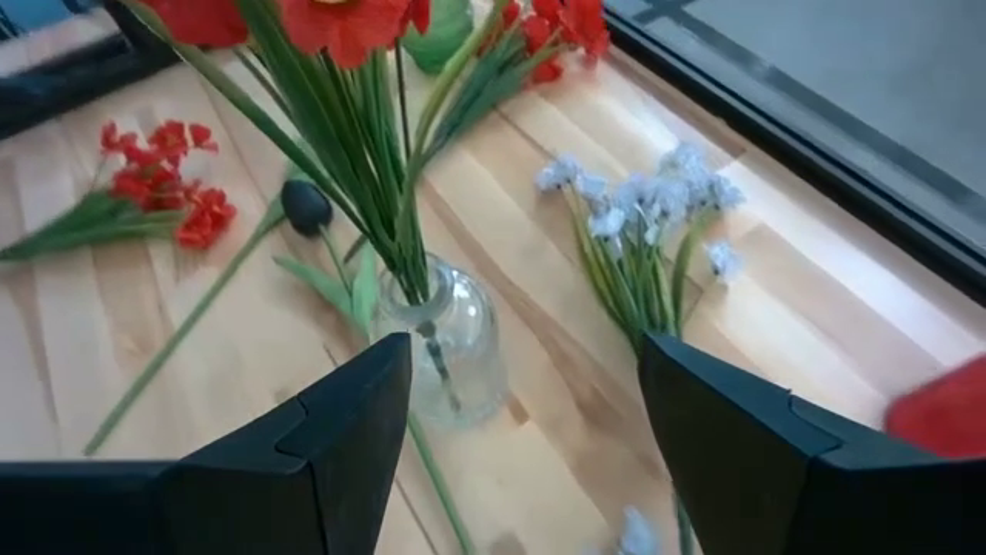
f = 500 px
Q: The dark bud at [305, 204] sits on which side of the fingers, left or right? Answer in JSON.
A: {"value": "left"}
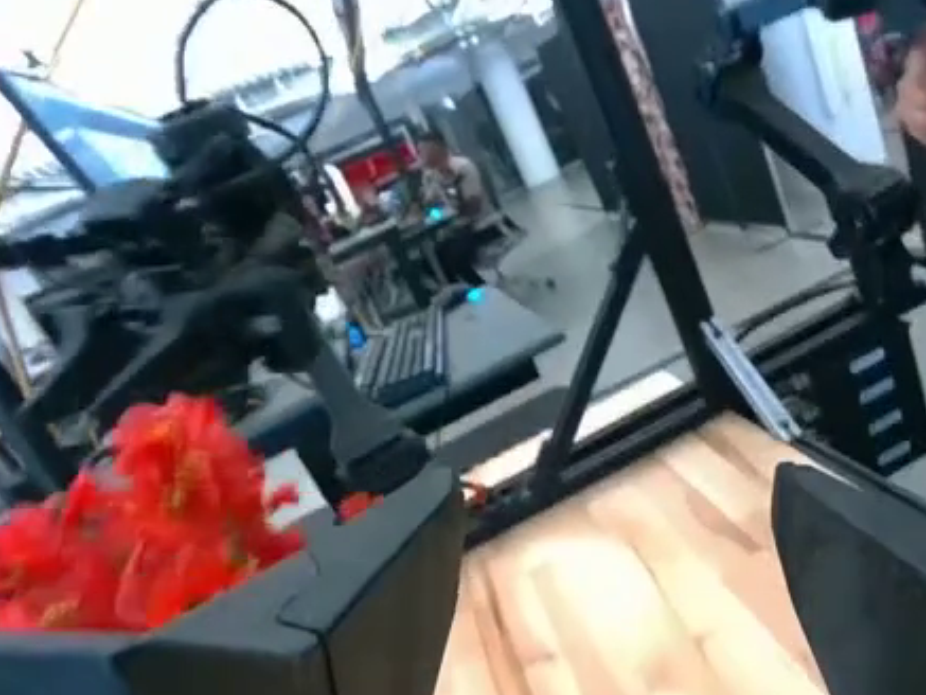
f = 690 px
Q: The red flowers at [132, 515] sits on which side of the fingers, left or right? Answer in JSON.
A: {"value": "left"}
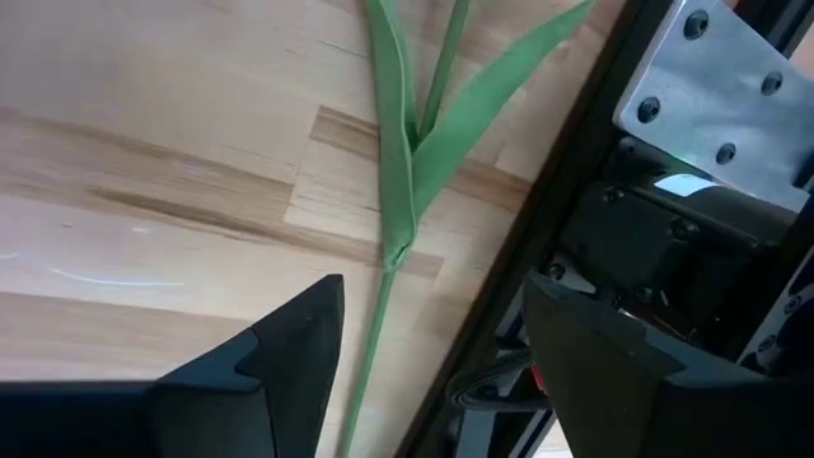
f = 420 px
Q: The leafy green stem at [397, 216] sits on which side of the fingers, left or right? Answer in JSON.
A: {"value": "left"}
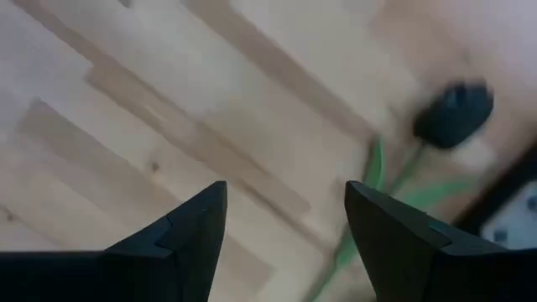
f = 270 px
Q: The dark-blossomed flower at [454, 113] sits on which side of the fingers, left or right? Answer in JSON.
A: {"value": "right"}
